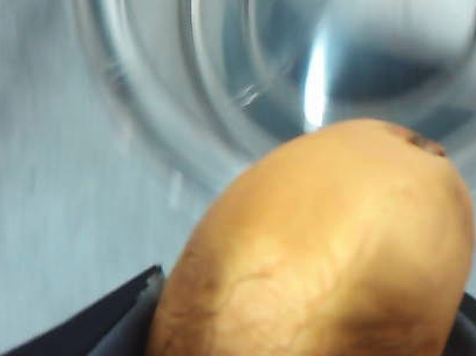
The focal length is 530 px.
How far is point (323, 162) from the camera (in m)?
0.09
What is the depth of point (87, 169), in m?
0.37
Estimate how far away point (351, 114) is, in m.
0.30
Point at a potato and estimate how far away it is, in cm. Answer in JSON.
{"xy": [314, 289], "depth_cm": 8.1}
